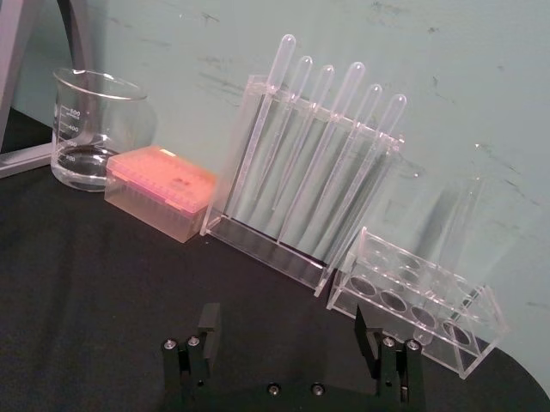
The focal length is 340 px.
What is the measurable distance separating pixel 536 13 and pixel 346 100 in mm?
172

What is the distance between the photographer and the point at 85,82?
395mm

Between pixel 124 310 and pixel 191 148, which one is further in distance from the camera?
pixel 191 148

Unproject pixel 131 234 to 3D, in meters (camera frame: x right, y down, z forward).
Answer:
(-0.148, 0.030, 0.354)

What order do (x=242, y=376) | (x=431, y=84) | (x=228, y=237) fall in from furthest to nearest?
(x=228, y=237) > (x=431, y=84) > (x=242, y=376)

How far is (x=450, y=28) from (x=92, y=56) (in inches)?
15.43

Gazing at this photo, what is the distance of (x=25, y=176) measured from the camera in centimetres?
37.4

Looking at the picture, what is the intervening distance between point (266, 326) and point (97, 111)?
276 mm

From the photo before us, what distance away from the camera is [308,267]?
41.2 cm

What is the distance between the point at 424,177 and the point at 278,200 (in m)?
0.169

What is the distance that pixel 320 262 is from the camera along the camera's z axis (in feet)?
1.418

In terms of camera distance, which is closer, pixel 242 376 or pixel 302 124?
pixel 242 376

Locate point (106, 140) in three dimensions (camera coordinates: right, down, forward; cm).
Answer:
(-18.3, -7.2, 37.0)

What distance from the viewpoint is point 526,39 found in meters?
0.297

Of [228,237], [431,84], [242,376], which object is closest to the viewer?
[242,376]

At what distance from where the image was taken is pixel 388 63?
0.337 metres

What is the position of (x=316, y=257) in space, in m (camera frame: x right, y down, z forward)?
(0.056, 0.067, 0.436)

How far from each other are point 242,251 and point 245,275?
0.130 ft

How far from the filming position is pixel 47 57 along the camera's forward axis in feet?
1.489

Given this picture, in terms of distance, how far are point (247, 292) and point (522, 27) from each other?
349 millimetres

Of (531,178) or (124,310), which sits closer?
(124,310)

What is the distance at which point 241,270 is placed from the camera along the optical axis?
1.203ft

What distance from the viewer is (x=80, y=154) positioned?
367mm
